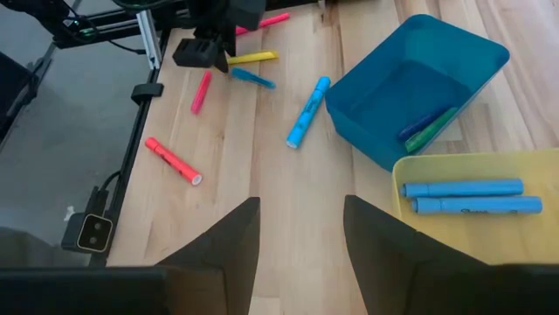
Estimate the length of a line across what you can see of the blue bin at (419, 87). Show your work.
True size ~ 13.2 cm
Edges: (378, 46), (451, 120)
Size in pixels = sqrt((451 - 378)**2 + (120 - 46)**2) = 104 px
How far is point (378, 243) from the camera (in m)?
0.077
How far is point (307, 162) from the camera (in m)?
0.383
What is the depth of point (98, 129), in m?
1.699
